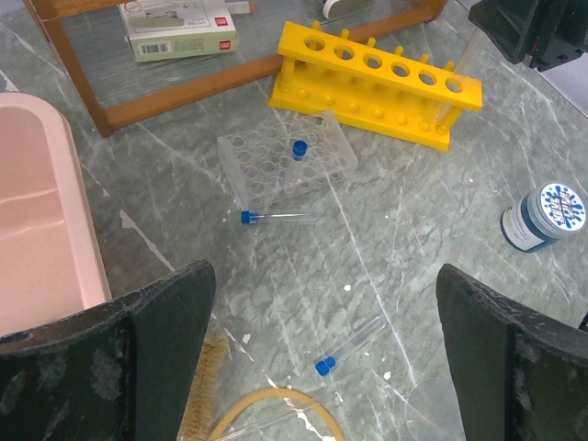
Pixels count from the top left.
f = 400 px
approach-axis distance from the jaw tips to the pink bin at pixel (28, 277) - 10 cm
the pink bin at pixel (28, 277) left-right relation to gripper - left
